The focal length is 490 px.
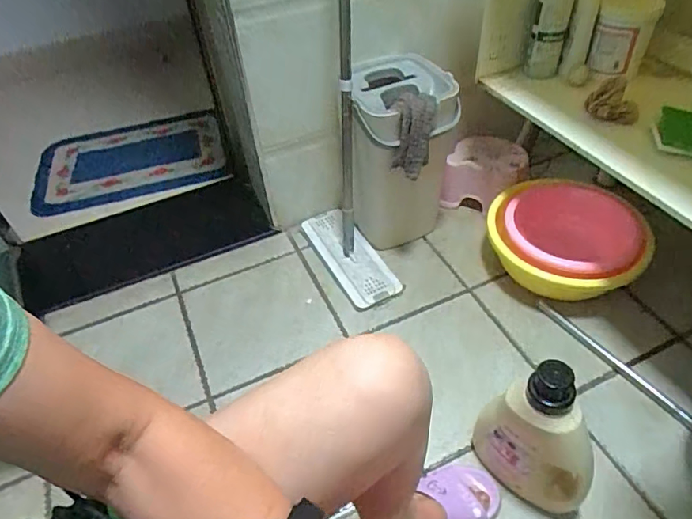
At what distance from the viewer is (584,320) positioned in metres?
1.049

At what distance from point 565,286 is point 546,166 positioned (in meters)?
0.573

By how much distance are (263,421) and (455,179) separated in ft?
3.333

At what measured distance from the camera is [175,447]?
1.179 feet

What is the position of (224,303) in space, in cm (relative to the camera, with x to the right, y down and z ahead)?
(-28.5, 10.3, 114.4)

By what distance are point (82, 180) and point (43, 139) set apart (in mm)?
231

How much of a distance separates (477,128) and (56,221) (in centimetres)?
121.8

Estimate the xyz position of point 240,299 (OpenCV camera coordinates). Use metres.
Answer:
(-0.249, 0.094, 1.148)

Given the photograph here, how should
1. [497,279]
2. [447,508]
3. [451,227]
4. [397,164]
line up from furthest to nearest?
[451,227] > [497,279] > [397,164] > [447,508]

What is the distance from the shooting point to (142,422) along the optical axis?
1.161 ft

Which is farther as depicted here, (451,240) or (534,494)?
(451,240)

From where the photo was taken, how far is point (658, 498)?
2.624 feet

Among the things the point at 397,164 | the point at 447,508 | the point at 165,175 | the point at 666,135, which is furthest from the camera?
the point at 165,175

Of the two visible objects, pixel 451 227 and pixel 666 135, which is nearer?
pixel 666 135

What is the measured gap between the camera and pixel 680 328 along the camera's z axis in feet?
3.340

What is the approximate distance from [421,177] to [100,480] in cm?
83.5

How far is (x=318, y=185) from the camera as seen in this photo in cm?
122.0

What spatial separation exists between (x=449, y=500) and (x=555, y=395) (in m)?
0.254

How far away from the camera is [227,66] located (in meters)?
1.055

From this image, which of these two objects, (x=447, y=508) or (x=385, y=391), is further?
(x=447, y=508)

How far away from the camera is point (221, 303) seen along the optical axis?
1143 mm

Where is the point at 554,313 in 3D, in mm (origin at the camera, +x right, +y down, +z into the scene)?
(456, 118, 1068)

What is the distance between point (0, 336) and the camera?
26.7cm
